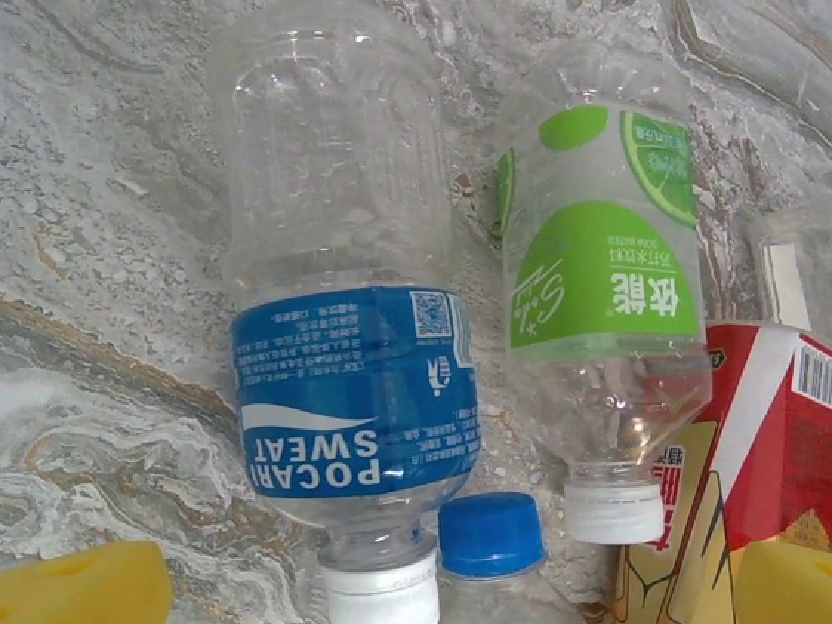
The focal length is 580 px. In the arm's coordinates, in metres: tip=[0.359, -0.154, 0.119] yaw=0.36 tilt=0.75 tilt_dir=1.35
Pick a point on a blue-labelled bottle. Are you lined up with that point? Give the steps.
Blue-labelled bottle: at (354, 392)
Going straight down, the gripper lands at: (354, 534)
Gap right in the picture ≈ -0.004 m
Gap up in the picture ≈ 0.032 m
Picture right, in the arm's axes = (cos(yaw), sin(yaw)) = (cos(0.36), sin(0.36)) = (0.936, 0.352)
Picture up, in the arm's axes = (-sin(yaw), cos(yaw)) = (-0.352, 0.936)
Move = gap right · picture right + gap up · picture up = -0.004 · (0.936, 0.352) + 0.032 · (-0.352, 0.936) = (-0.015, 0.029) m
Goal = tip + move = (0.359, -0.154) + (-0.015, 0.029) = (0.344, -0.125) m
Length of the move = √((-0.015)² + 0.029²) = 0.033 m
Lined up (within 0.02 m)? 0.033 ≥ 0.02, so no
